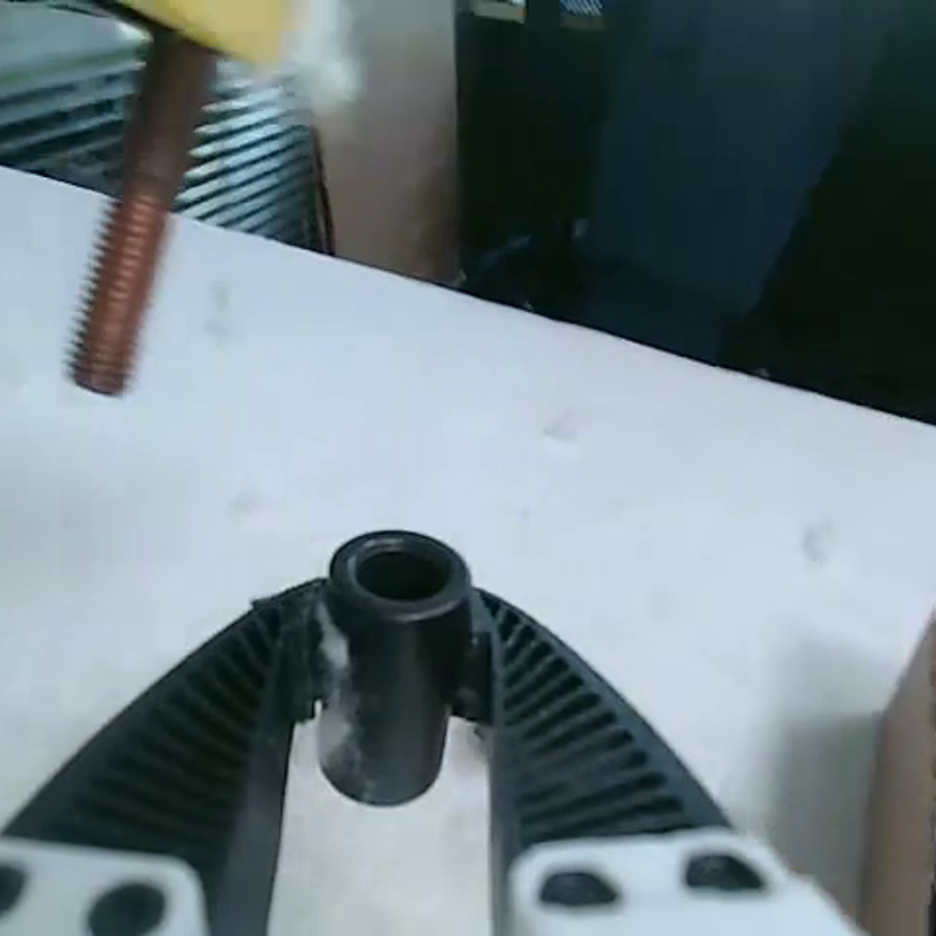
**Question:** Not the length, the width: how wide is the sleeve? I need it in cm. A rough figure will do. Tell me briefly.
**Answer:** It measures about 2 cm.

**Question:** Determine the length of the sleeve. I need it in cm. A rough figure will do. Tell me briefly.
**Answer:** 4 cm or so.

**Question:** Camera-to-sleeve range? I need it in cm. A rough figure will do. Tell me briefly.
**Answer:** Approximately 12 cm.

